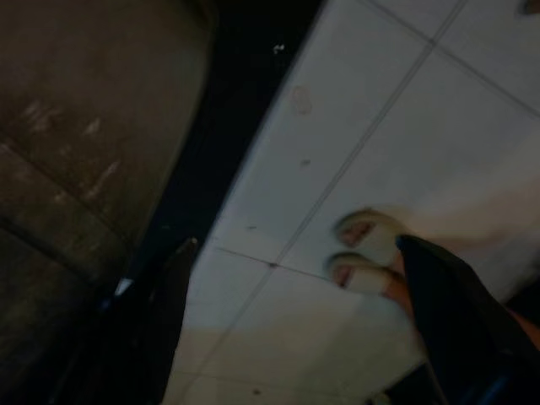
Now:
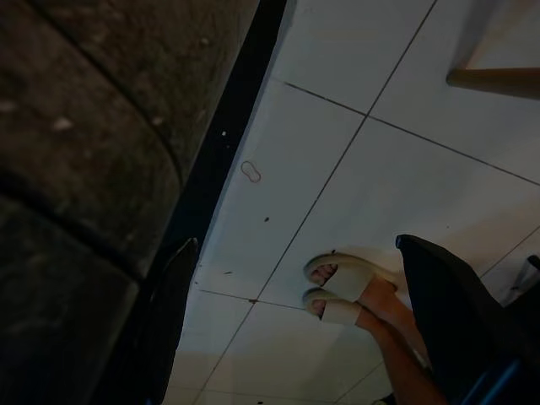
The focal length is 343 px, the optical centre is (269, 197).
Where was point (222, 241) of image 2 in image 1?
[254, 184]
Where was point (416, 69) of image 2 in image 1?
out of view
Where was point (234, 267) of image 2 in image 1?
[262, 219]
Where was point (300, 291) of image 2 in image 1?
[327, 254]
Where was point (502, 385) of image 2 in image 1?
on the gripper
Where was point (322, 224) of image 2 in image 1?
[363, 171]
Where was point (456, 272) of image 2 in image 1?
on the gripper
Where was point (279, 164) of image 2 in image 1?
[333, 91]
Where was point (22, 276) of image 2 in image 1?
on the gripper
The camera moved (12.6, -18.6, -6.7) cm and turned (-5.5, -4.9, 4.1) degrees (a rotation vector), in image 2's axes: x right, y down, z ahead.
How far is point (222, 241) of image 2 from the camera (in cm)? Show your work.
Match in image 1: (254, 184)
Lens distortion: small
Corrected for the turn = (254, 184) rotated by (5.5, 4.9, -4.1) degrees = (281, 151)
Disparity in y = 151 - 241 = -90 px
Pixels from centre = 151 - 197 = -46 px
Depth = (focal length × move down - pixels from centre × move ahead) / disparity = (343 × (-18.6) - (-46) × (-6.7)) / (-90) = (-6379.8 - 308.2) / (-90) = -6688 / (-90) = 74.3 cm
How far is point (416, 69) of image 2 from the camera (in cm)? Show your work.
Match in image 1: out of view, so can't triangulate
Depth by eye ≈ 54.9 cm
